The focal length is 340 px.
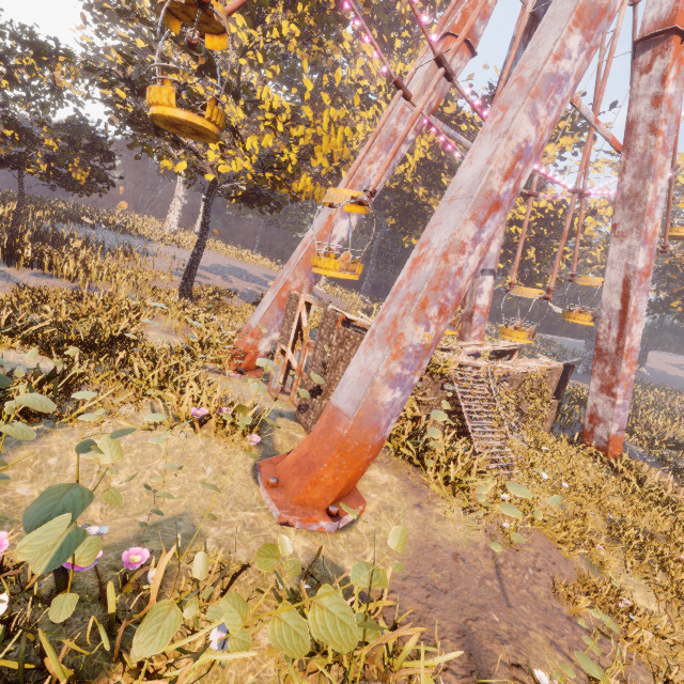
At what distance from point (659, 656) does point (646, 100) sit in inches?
626

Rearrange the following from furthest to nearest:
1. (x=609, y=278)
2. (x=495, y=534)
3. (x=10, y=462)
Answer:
(x=609, y=278), (x=495, y=534), (x=10, y=462)

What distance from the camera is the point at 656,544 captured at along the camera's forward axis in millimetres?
9812

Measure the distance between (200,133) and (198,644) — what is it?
10009mm

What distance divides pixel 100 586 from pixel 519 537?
7.16 meters

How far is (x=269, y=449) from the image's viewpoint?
8.96 metres

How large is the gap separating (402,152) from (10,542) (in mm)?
16230

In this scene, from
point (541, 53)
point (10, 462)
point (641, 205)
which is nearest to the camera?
point (10, 462)

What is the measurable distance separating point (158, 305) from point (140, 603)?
353 inches

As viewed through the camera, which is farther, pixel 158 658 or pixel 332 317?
pixel 332 317

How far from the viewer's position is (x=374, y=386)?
7.67 m

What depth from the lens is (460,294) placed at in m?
8.34

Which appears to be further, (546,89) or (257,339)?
(257,339)

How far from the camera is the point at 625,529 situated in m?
10.5

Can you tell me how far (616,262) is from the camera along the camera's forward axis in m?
13.6

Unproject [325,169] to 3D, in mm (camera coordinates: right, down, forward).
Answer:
(-914, -9518, 18859)

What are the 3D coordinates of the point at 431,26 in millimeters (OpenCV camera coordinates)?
(10690, -37832, 40969)

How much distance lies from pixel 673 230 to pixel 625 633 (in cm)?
2581

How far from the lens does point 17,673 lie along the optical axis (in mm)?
3283

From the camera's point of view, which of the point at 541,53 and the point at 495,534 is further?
the point at 541,53

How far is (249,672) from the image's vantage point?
4199 millimetres

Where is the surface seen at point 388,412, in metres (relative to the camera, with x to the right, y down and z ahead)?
(1.05, 1.58, 7.73)

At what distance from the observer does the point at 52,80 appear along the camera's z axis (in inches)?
727
